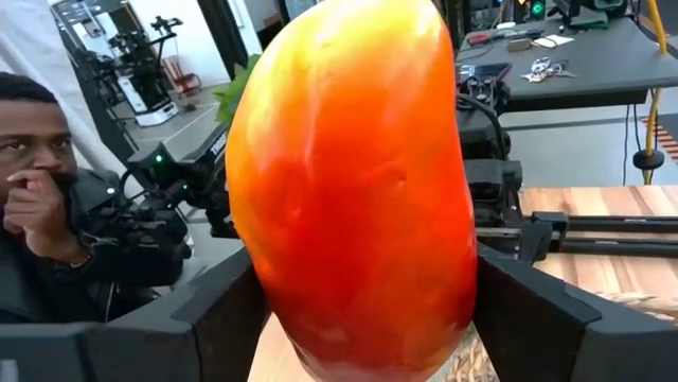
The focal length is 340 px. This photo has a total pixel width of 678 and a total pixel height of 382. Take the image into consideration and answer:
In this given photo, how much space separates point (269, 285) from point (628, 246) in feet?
2.143

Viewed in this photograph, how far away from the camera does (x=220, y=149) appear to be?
2.749ft

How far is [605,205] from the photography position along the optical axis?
2.045 feet

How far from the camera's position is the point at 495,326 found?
3.39 inches

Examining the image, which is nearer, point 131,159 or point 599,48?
point 131,159

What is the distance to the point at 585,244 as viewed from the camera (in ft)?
1.817

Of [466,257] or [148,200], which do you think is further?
[148,200]

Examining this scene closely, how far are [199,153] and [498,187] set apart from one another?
646mm

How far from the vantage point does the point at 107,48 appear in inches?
144.19

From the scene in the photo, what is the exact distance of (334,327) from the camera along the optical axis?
0.080 meters

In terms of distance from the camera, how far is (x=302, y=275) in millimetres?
76

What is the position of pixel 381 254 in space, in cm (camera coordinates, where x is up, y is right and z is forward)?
(-1.3, 1.0, 7.2)

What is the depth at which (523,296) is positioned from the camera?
75 mm

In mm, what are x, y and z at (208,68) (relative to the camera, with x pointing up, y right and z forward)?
(1448, -1484, 3954)

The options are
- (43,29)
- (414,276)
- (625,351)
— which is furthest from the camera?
(43,29)

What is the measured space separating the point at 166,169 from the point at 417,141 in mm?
729

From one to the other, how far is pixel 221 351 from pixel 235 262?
0.074 ft

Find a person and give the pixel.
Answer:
[43, 202]
